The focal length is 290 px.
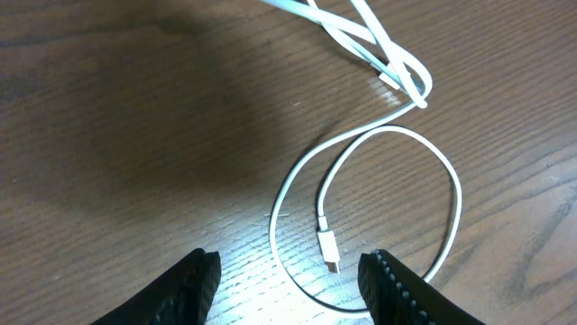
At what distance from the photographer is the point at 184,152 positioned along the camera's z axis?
14.8 centimetres

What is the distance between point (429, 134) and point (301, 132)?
8.2 cm

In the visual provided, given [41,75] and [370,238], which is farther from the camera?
[370,238]

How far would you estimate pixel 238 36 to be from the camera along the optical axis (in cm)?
15.3

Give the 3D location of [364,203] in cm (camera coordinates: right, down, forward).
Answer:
(4.3, 2.4, 17.1)

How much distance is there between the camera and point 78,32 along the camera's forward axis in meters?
0.14

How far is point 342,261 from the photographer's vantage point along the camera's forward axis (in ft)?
0.55

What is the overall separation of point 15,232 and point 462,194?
24.1cm

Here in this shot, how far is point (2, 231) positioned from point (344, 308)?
175mm

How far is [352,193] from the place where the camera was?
0.554 feet

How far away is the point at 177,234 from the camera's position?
14.8 centimetres

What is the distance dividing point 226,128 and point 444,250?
152 millimetres

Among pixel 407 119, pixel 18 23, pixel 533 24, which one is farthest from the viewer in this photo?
pixel 533 24

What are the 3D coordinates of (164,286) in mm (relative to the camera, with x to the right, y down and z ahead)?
(-30, 29, 69)

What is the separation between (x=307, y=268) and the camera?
164 millimetres

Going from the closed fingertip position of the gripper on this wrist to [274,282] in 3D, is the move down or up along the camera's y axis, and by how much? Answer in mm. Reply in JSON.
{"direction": "down", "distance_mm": 31}

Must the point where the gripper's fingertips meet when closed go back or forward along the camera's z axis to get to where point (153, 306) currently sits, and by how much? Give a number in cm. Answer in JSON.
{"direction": "back", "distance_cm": 3.4}

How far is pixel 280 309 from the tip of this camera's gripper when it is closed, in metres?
0.08

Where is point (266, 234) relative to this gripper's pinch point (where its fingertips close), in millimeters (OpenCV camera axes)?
(-12, 5, 63)

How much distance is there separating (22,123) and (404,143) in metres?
0.20

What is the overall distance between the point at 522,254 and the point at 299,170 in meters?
0.17

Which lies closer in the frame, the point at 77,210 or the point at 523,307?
the point at 77,210

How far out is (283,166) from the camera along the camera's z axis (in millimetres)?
160

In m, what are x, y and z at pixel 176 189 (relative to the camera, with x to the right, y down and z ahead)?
(-0.058, 0.013, 0.148)

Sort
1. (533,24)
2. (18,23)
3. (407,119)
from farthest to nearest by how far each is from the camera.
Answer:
(533,24) → (407,119) → (18,23)

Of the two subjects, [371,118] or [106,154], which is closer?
[106,154]

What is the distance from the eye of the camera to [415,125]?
0.582 ft
